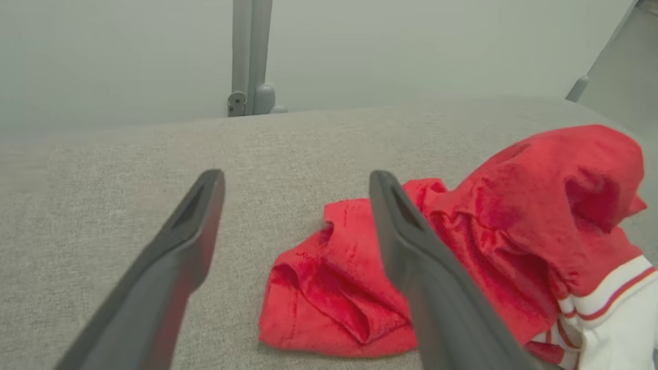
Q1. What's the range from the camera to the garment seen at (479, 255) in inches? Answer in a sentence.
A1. Its depth is about 9 in.

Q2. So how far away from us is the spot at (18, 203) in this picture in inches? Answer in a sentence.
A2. The depth is 10 in.

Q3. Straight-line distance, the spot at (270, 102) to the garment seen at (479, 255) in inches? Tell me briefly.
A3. Just about 23 in.

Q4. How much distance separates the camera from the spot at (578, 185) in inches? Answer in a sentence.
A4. The camera is 8 in from the spot at (578, 185).

